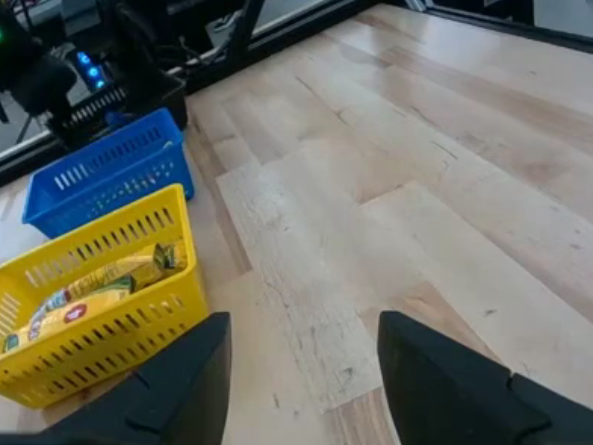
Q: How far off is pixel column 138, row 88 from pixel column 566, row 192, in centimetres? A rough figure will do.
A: Around 50 cm.
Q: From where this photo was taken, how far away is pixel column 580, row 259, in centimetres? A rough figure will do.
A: Maybe 26 cm.
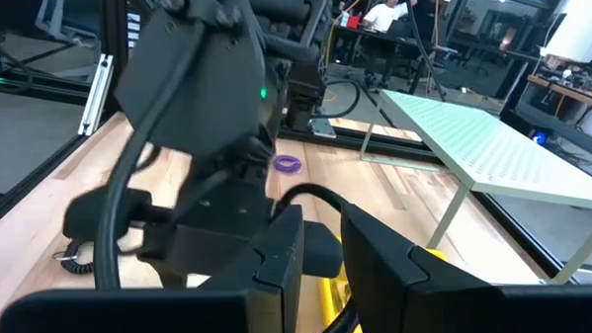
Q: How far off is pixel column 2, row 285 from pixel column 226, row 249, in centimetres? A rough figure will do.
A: Around 27 cm.
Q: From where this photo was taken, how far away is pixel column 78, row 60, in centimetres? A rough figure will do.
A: Maybe 264 cm.
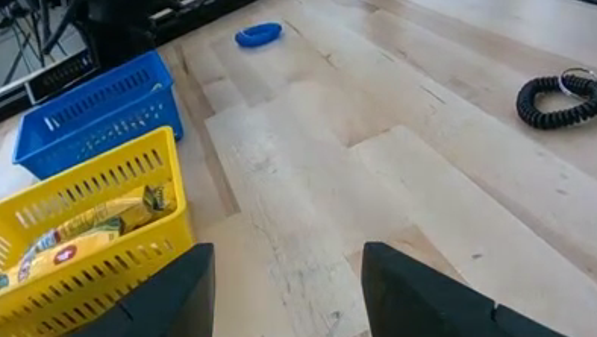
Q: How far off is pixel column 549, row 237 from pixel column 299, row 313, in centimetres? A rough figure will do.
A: Around 13 cm.
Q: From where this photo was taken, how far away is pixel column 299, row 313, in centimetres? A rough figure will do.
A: Maybe 26 cm.
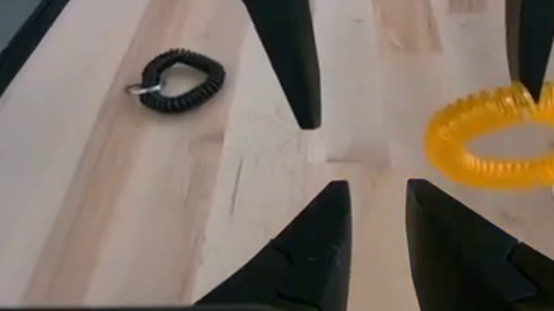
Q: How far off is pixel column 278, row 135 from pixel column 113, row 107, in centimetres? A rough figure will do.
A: Around 10 cm.
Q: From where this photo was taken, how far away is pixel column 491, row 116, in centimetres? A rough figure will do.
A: Maybe 11 cm.
